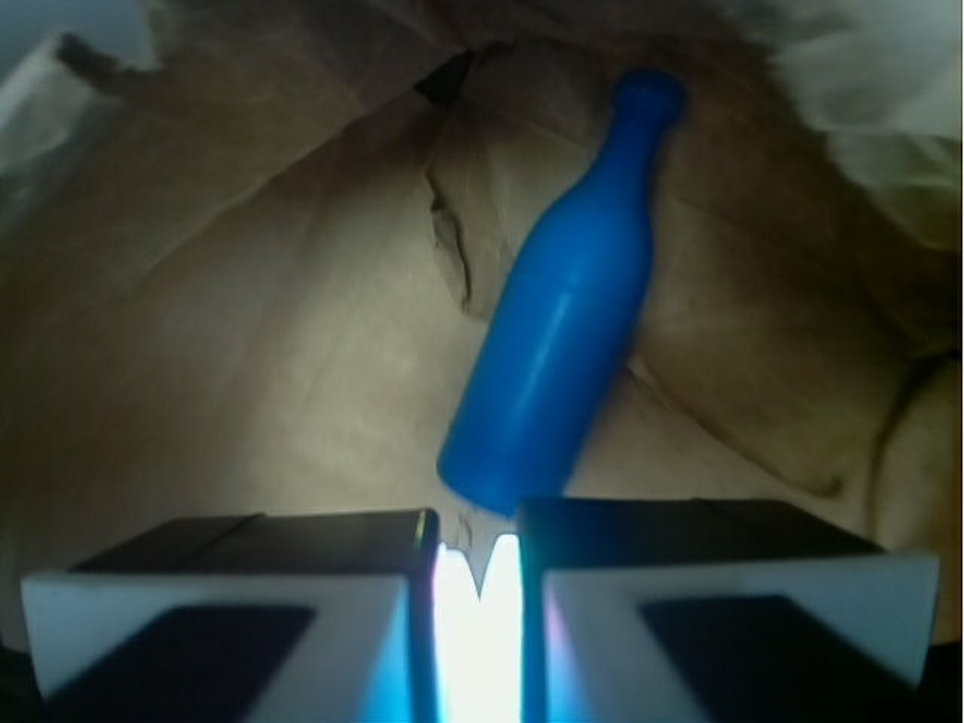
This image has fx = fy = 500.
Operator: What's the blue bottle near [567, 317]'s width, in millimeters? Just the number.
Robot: 31
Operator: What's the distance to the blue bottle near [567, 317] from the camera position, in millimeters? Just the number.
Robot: 110
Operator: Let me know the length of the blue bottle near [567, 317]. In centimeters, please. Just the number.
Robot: 10.9
